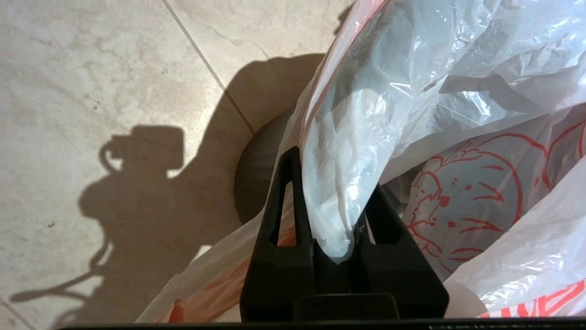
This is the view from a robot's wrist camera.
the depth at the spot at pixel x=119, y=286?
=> roughly 33 cm
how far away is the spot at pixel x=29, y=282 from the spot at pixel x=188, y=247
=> roughly 16 cm
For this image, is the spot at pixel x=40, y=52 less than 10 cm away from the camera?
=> no
